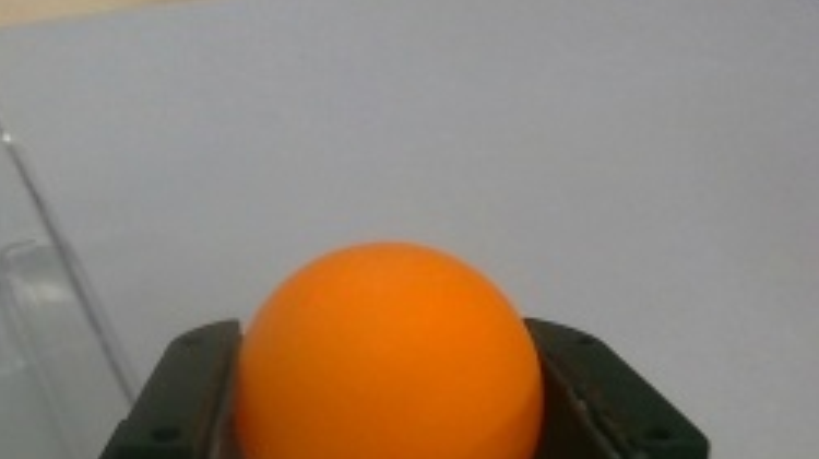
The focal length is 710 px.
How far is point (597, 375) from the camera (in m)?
0.078
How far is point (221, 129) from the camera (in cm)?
28.0
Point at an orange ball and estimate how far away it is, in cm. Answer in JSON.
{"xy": [391, 375], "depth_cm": 6.9}
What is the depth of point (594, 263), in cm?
28.7
